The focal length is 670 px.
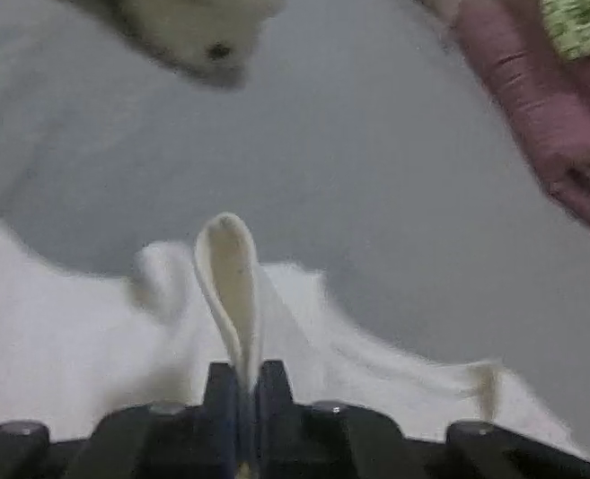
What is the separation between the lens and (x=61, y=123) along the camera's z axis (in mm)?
307

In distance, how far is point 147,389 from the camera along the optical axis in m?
0.213

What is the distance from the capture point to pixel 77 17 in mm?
388

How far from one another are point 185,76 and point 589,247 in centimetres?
62.9

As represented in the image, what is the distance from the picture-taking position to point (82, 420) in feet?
0.643

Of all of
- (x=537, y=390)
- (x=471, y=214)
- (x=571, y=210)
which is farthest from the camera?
(x=571, y=210)

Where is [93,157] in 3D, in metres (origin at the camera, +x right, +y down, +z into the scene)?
(-0.095, -0.039, 0.306)

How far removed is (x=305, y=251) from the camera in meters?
0.373

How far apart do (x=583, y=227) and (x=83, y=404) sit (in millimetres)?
849

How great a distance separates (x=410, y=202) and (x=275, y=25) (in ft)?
0.769

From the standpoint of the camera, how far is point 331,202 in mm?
437

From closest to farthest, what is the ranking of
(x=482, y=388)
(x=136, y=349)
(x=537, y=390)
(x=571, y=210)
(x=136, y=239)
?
1. (x=136, y=349)
2. (x=136, y=239)
3. (x=482, y=388)
4. (x=537, y=390)
5. (x=571, y=210)

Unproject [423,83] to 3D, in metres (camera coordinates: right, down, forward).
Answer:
(0.168, -0.200, 0.847)

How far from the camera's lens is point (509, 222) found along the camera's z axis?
0.668 meters

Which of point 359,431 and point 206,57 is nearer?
point 359,431

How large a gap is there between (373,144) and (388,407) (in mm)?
299

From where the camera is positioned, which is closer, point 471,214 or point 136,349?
point 136,349

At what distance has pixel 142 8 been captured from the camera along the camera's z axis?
1.359 ft

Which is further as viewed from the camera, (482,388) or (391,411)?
(482,388)

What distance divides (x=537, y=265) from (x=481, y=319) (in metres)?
0.208

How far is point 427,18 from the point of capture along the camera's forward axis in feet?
4.407

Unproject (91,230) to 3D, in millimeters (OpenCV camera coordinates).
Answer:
(-85, -3, 272)

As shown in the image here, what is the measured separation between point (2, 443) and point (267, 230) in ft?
0.910
